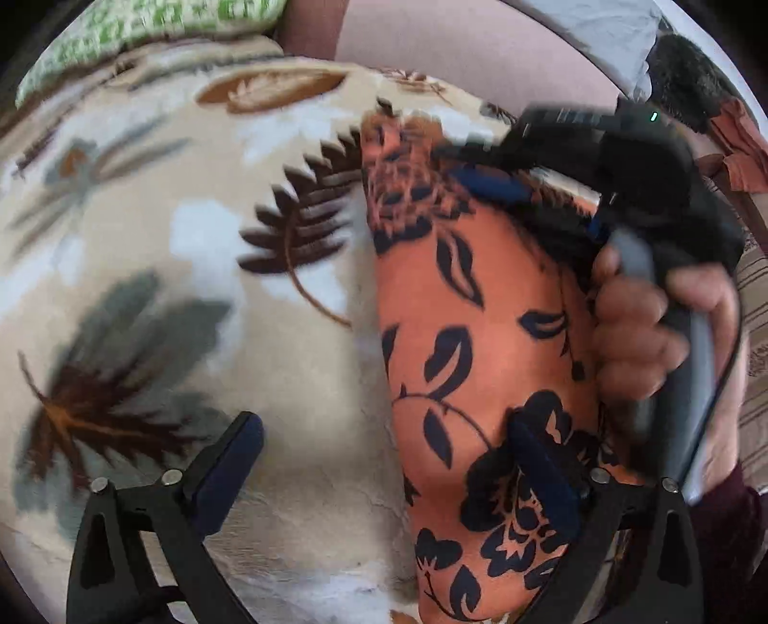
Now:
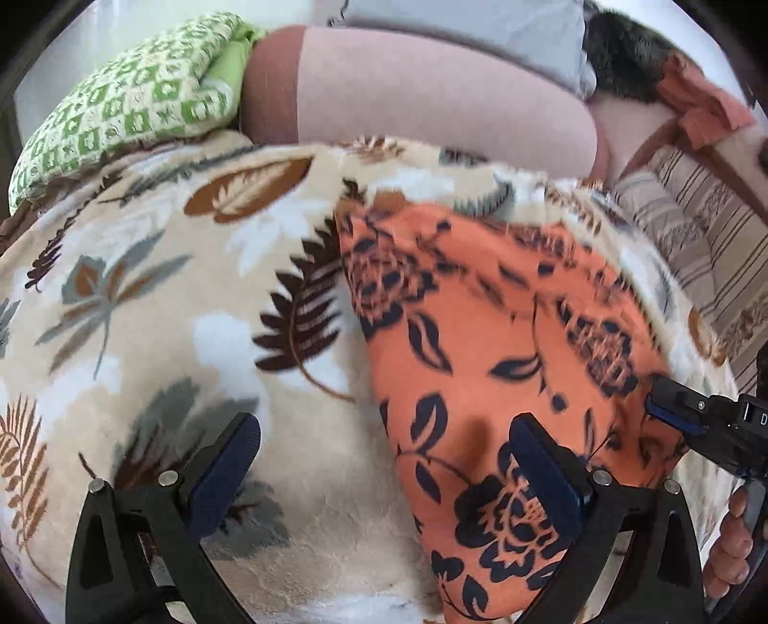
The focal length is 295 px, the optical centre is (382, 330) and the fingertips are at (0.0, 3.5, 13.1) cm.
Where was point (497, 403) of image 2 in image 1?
[523, 356]
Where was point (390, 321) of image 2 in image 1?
[414, 236]
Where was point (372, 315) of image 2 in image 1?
[392, 227]
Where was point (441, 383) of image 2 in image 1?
[469, 317]
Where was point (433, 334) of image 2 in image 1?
[466, 258]
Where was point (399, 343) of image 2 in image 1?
[422, 261]
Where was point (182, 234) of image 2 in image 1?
[188, 119]
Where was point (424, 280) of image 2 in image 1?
[459, 203]
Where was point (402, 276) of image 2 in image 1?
[435, 192]
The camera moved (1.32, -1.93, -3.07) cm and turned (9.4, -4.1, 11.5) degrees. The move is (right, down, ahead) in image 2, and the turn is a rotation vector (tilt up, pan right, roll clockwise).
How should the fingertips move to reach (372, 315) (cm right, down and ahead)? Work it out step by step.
Match in image 1: (392, 227)
Lens distortion: too large to triangulate
Depth by eye ≈ 16.7 cm
Right of the camera = (x - centre x) × depth / focal length = (372 - 382) × 16.7 / 295 = -0.6 cm
Down from the camera = (y - centre y) × depth / focal length = (315 - 330) × 16.7 / 295 = -0.8 cm
From the fingertips = (right, down, depth) - fingertips = (-0.6, -0.8, 16.7) - (0.0, 3.5, 13.1) = (-0.6, -4.3, 3.6) cm
Is that point where the fingertips would close? no
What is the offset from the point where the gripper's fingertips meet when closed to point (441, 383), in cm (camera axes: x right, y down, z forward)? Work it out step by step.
Match in image 1: (469, 317)
Lens distortion: small
Without the rotation = (469, 317) rotated by (-9.4, 4.1, -11.5) degrees = (493, 346)
Shift in x = 493 - 441 = 52 px
Pixels from centre = 493 - 382 = 111 px
Depth = (focal length × move right - pixels from centre × move ahead) / shift = (295 × 1.32 - 111 × (-3.07)) / 52 = (389.4 - (-340.77)) / 52 = 730.17 / 52 = 14.0 cm
Right of the camera = (x - centre x) × depth / focal length = (441 - 382) × 14.0 / 295 = 2.8 cm
Down from the camera = (y - centre y) × depth / focal length = (383 - 330) × 14.0 / 295 = 2.5 cm
From the fingertips = (right, down, depth) - fingertips = (2.8, 2.5, 14.0) - (0.0, 3.5, 13.1) = (2.8, -1.0, 0.9) cm
Is that point where the fingertips would close? maybe
